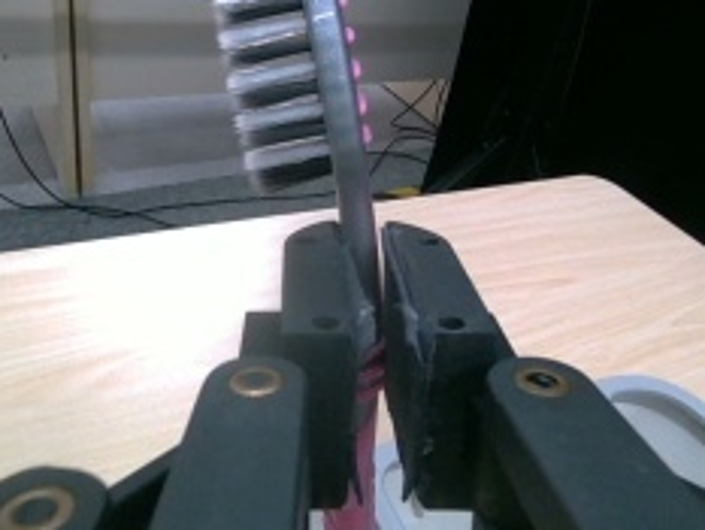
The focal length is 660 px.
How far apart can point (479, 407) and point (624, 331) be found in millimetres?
378

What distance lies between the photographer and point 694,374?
1.330 feet

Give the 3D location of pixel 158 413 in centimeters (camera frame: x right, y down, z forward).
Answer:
(-9.0, 6.9, 30.3)

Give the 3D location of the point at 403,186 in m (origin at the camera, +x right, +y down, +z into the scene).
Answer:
(0.142, -0.223, 1.868)

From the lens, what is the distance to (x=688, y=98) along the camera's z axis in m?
1.143

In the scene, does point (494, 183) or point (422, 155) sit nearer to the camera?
point (494, 183)

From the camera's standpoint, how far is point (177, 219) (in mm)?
1542

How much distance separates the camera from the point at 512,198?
0.531m

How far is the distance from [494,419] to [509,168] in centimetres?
145.7

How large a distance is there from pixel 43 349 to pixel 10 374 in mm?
20

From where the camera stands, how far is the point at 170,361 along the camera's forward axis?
0.328 m

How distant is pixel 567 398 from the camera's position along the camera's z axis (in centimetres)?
7.0

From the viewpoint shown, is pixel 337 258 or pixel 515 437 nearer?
pixel 515 437

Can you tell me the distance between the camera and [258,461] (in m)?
0.059

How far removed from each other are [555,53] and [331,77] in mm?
1350

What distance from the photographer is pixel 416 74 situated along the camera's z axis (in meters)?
1.805

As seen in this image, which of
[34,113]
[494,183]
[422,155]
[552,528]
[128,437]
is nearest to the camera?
[552,528]
